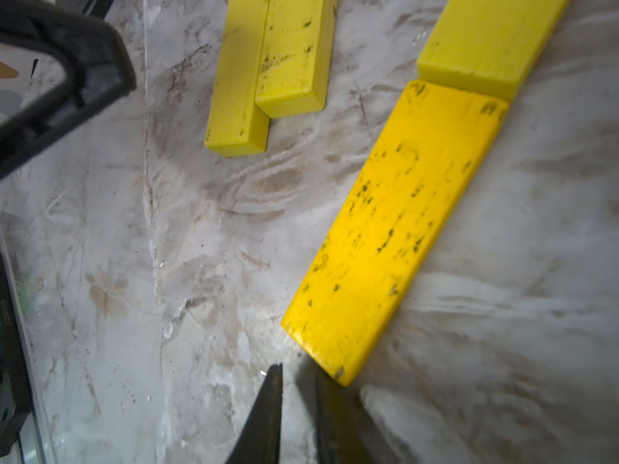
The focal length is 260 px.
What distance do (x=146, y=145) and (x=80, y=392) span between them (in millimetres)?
164

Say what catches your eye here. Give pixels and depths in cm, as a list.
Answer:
- deep-yellow block (396, 232): 8.0 cm

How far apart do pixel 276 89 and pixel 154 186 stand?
108mm

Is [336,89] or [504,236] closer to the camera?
[504,236]

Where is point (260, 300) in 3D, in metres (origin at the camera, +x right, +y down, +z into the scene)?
(-0.022, 0.029, 0.116)

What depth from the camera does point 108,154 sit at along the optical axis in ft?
0.66

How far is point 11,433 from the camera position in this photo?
199 millimetres

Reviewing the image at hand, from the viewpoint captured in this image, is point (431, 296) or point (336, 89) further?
point (336, 89)

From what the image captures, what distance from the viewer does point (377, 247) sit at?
82 millimetres

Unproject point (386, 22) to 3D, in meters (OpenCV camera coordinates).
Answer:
(0.032, -0.081, 0.108)

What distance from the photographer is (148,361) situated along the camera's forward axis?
14.5 cm

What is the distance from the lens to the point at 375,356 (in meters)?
0.09

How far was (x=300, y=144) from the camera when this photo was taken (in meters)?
0.12

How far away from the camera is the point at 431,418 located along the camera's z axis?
0.268ft

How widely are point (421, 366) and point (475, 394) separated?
15 mm

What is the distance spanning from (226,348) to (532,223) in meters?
0.12

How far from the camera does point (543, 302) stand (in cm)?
7.4

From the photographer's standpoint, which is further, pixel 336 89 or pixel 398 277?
pixel 336 89
